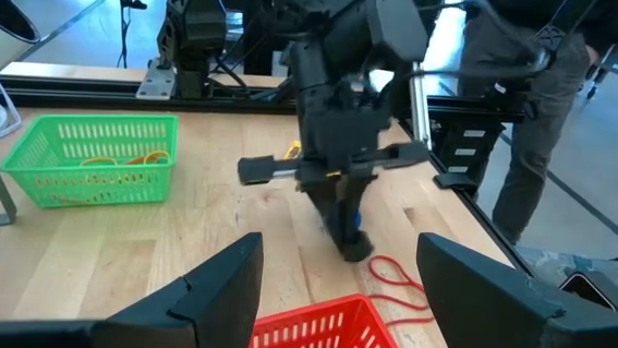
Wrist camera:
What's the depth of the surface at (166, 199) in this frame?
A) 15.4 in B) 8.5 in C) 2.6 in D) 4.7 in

A)

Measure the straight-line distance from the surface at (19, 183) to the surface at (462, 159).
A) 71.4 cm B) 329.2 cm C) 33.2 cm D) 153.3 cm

A)

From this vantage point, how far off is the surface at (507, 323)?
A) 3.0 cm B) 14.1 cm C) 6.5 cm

C)

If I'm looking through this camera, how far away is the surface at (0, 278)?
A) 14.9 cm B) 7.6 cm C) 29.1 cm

C)

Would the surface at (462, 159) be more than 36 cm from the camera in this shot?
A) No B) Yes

B)

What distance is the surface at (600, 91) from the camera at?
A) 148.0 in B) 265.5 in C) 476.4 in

A)

